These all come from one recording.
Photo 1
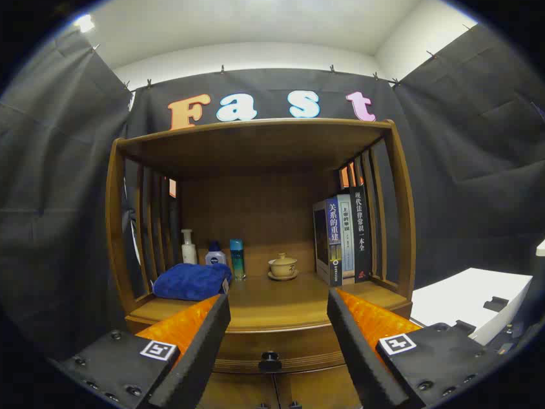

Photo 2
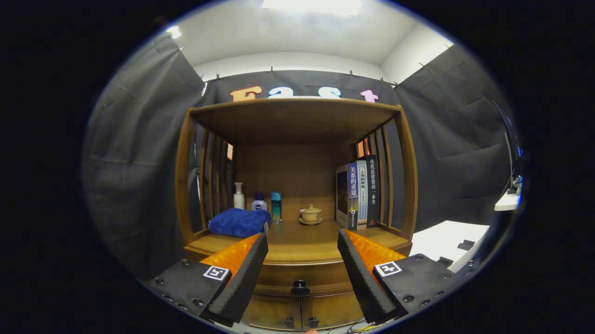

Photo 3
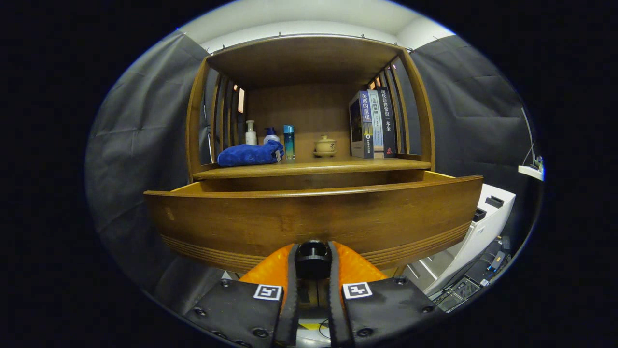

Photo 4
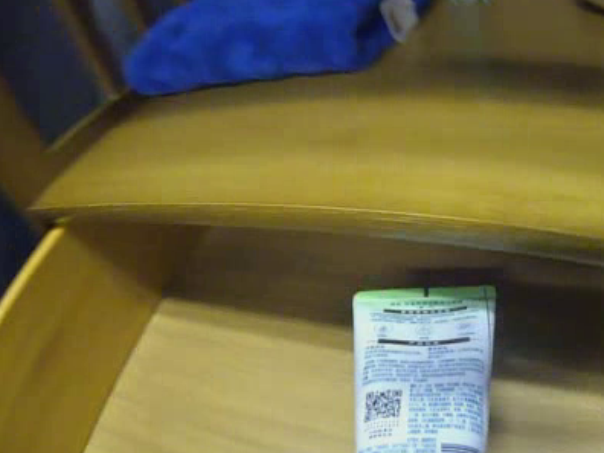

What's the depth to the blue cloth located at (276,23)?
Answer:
282 millimeters.
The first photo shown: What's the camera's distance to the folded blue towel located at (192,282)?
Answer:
447 millimeters.
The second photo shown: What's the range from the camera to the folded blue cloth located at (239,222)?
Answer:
412 millimeters.
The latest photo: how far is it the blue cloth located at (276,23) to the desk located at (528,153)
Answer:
177 millimeters.
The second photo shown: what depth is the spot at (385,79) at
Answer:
1466 millimeters.
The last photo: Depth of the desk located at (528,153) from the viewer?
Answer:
194 millimeters.
